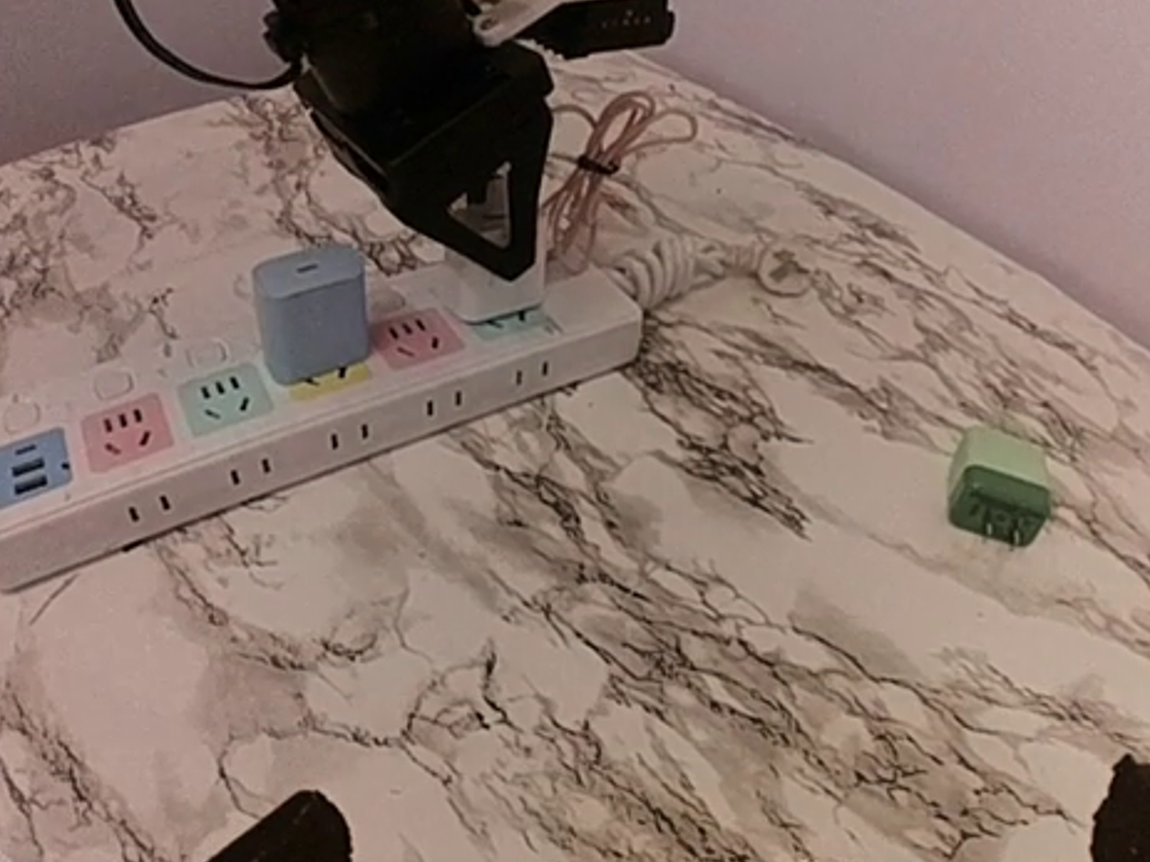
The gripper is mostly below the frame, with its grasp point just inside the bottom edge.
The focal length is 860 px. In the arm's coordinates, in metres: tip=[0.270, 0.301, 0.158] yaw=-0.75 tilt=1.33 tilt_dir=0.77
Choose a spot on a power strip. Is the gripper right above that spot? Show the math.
Power strip: at (93, 463)
Spot straight below the gripper: below the picture
Offset right in the picture ≈ -0.204 m
Offset up in the picture ≈ 0.149 m
Picture right, in the arm's axes = (cos(yaw), sin(yaw)) = (cos(-0.75), sin(-0.75)) = (0.732, -0.682)
Picture up, in the arm's axes = (-sin(yaw), cos(yaw)) = (0.682, 0.732)
Move = offset right × picture right + offset up × picture up = -0.204 × (0.732, -0.682) + 0.149 × (0.682, 0.732) = (-0.048, 0.248) m
New position = tip + move = (0.270, 0.301) + (-0.048, 0.248) = (0.222, 0.549) m
Length of the move = √((-0.048)² + 0.248²) = 0.253 m
Lined up (within 0.02 m)? 0.253 ≥ 0.02, so no
